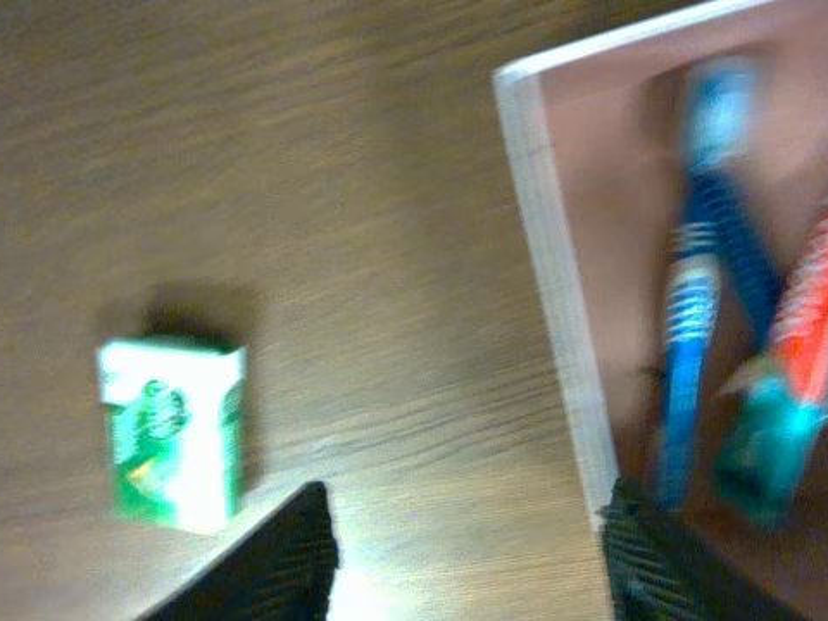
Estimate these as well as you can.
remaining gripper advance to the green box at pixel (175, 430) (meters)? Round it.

Close to 0.13 meters.

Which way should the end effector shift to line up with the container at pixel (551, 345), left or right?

Right for the container at pixel (551, 345).

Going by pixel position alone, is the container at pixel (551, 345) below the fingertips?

No.

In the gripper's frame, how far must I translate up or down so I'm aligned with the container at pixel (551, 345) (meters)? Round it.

It's 0.05 meters down in the gripper's frame.

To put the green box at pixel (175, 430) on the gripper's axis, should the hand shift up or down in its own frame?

The gripper should go down.

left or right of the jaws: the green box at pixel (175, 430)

The green box at pixel (175, 430)? left.

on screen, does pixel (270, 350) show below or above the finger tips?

Pixel (270, 350) appears above the finger tips in the shot.

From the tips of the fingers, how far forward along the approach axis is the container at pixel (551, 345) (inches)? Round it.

It's 6 inches.

